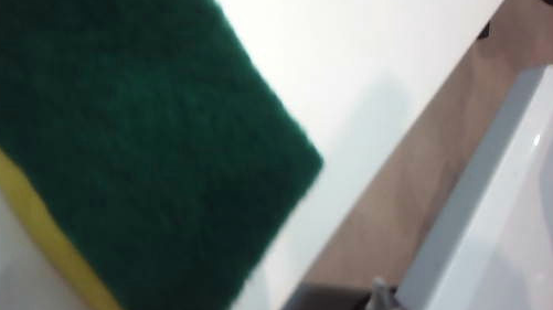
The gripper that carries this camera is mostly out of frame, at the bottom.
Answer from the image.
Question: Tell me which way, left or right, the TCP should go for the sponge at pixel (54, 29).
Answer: Left

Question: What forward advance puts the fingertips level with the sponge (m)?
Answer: 0.032 m

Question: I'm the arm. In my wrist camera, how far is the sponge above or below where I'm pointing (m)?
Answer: 0.043 m up

